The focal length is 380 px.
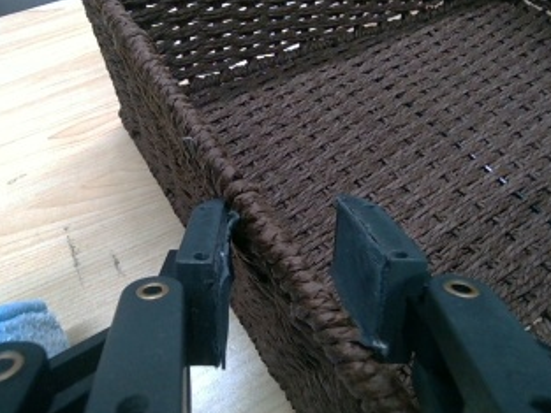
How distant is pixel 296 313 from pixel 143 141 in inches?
6.65

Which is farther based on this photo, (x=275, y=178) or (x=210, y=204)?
(x=275, y=178)

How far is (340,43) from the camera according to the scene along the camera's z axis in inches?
12.60

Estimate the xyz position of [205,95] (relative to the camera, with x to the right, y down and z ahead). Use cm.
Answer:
(-5.2, -8.2, 28.0)

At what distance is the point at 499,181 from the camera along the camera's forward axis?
0.253 m

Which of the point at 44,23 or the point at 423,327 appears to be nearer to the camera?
the point at 423,327

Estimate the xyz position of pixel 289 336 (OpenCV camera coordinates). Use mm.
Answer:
(4, 38, 111)

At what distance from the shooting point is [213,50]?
0.880ft

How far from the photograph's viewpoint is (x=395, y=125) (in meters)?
0.273

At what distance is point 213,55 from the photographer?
270mm

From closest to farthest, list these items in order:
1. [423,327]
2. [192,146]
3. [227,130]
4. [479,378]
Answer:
[479,378], [423,327], [192,146], [227,130]

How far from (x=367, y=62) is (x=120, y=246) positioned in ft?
0.761

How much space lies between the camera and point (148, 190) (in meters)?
0.240

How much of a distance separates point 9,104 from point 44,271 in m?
0.154

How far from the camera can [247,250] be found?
0.363ft

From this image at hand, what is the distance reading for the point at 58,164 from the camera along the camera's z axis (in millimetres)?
248

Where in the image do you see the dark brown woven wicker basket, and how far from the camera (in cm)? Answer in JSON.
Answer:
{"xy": [402, 129], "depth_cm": 27.2}

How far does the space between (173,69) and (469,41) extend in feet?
0.806
